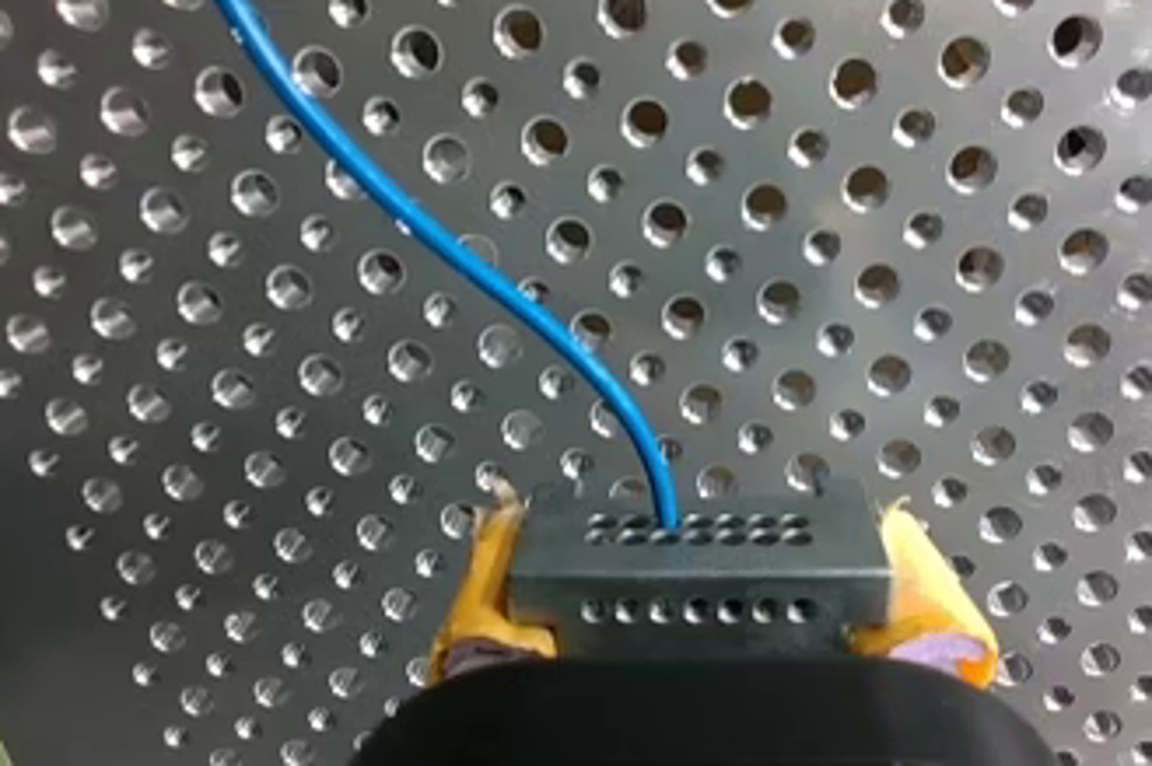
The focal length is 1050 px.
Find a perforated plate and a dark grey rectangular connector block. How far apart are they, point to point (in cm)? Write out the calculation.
Perforated plate: at (961, 211), depth ≈ 20.8 cm
Dark grey rectangular connector block: at (751, 585), depth ≈ 10.8 cm
Difference in the image plane ≈ 7.4 cm
Depth difference = 20.8 - 10.8 = 10.0 cm
Total distance = √(difference in the image plane² + depth difference²) = √(7.4² + 10.0²) = 12.4 cm
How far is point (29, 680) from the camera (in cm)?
26.8
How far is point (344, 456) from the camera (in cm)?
23.9
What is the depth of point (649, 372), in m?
0.228
